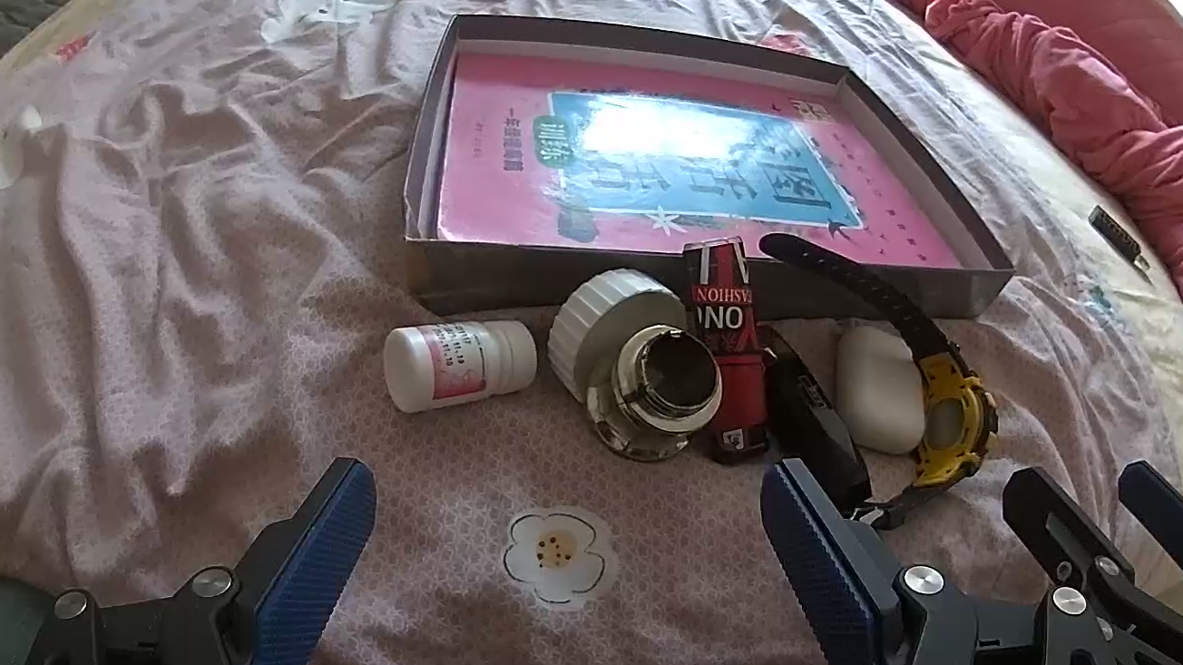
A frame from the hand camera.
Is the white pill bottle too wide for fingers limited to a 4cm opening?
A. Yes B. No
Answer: B
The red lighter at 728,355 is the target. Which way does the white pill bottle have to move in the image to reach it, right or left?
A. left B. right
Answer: B
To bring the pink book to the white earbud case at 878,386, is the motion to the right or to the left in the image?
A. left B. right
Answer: B
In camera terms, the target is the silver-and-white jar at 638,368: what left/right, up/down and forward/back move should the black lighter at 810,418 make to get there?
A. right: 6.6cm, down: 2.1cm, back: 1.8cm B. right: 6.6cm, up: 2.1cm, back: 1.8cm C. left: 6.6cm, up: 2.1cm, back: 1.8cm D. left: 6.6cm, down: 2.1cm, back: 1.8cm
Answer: C
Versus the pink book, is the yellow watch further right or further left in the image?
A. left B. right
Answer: B
